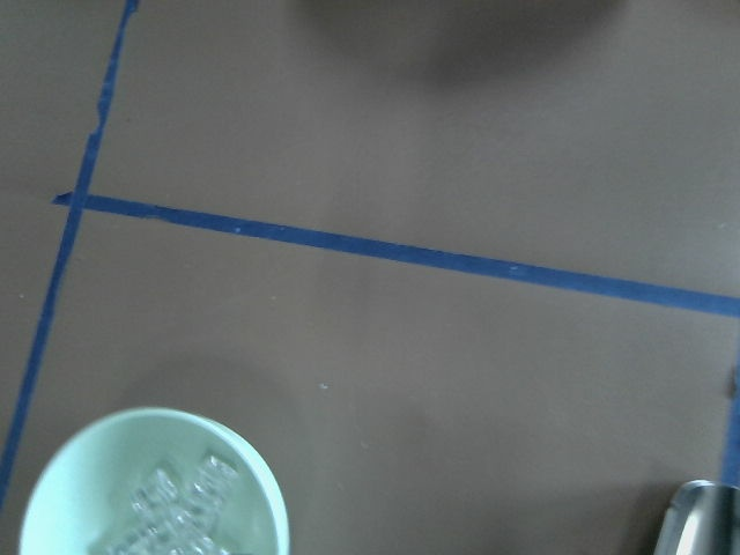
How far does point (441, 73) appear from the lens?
320 mm

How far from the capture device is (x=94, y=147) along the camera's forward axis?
352 millimetres

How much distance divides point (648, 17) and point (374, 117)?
0.545 feet

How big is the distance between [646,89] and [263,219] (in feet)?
0.77

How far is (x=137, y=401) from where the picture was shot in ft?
1.06

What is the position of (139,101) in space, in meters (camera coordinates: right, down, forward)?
(-0.152, -0.115, 0.351)

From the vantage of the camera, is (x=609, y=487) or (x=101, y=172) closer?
(x=609, y=487)

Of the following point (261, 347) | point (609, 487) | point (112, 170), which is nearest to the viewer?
point (609, 487)

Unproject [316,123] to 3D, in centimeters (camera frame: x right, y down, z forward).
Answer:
(-3.4, -9.4, 32.9)

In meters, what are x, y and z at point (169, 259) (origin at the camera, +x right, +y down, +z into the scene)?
(-0.126, -0.010, 0.333)

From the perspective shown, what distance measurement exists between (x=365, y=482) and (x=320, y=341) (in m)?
0.08

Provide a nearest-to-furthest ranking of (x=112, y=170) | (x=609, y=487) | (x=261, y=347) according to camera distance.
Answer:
1. (x=609, y=487)
2. (x=261, y=347)
3. (x=112, y=170)

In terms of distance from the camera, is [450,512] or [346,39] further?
[346,39]

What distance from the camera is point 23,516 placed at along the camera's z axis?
326 millimetres

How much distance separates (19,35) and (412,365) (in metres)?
0.36

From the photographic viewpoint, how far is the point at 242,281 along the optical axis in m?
0.32

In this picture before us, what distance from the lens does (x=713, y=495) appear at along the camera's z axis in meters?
0.26

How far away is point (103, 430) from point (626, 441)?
279 mm

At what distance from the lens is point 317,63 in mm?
334

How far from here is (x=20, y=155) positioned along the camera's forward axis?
0.36 metres

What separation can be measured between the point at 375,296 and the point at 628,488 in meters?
0.17

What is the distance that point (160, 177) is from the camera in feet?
1.12

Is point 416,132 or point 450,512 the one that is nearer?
point 450,512
